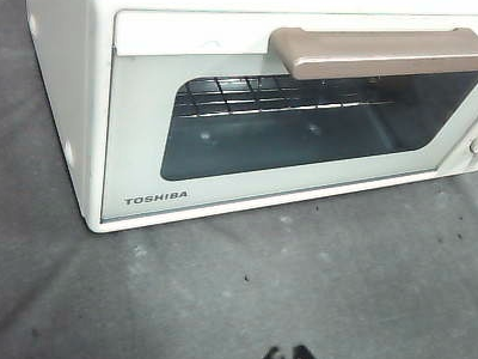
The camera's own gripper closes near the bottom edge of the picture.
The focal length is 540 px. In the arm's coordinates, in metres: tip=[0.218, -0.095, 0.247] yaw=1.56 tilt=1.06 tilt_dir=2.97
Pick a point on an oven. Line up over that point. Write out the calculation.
Oven: pixel (305, 75)
Where the gripper would land: below the picture
Error right in the picture: about 0.017 m
Error up in the picture: about 0.161 m
Picture right, in the arm's axes = (cos(yaw), sin(yaw)) = (cos(1.56), sin(1.56)) = (0.011, 1.000)
Picture up, in the arm's axes = (-sin(yaw), cos(yaw)) = (-1.000, 0.011)
Move = error right * picture right + error up * picture up = 0.017 * (0.011, 1.000) + 0.161 * (-1.000, 0.011) = (-0.161, 0.019) m
Target = tip + move = (0.218, -0.095) + (-0.161, 0.019) = (0.057, -0.076) m
Length of the move = sqrt((-0.161)^2 + 0.019^2) = 0.162 m
Already lined up (within 0.02 m)? 0.162 >= 0.02, so no
